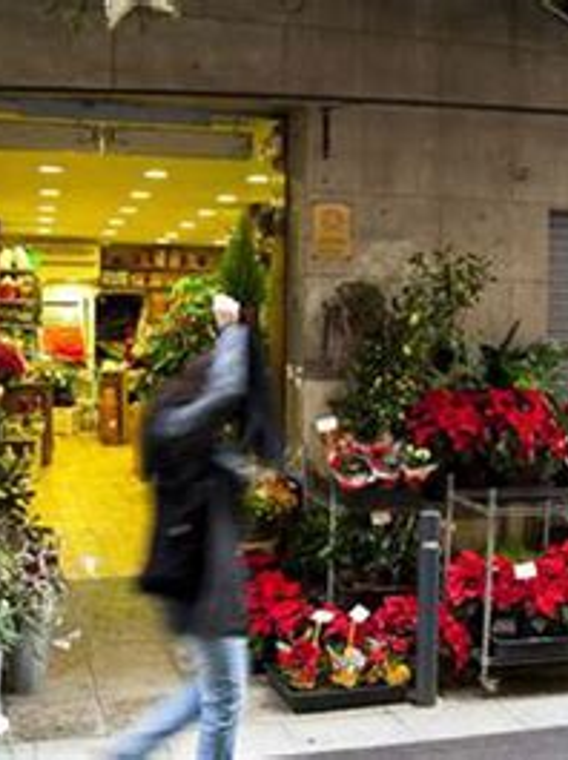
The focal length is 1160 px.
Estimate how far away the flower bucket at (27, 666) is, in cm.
591.0
